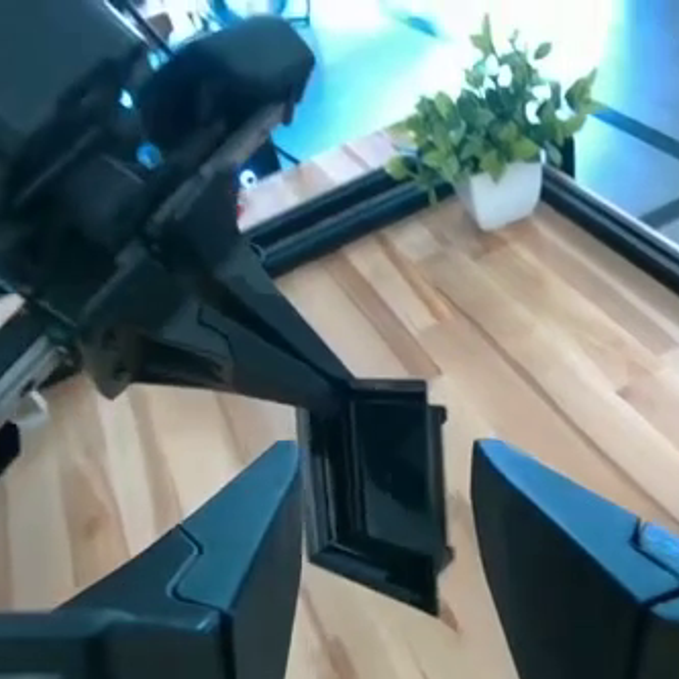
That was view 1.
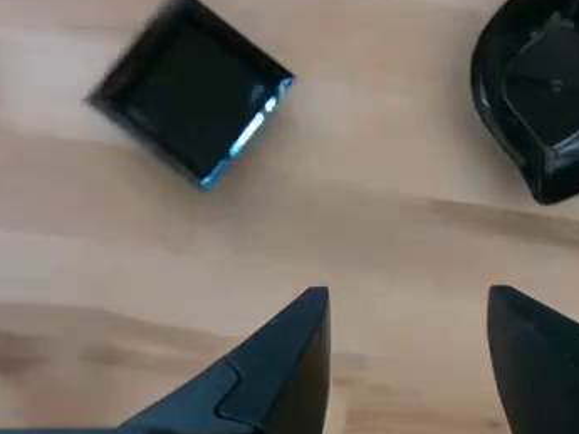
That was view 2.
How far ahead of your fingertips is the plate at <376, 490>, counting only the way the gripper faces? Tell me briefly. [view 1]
0.083 m ahead.
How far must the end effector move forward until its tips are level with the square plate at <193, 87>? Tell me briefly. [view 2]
Close to 0.140 m.
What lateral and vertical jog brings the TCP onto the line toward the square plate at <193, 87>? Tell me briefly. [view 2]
Just 0.086 m to the left and 0.028 m up.
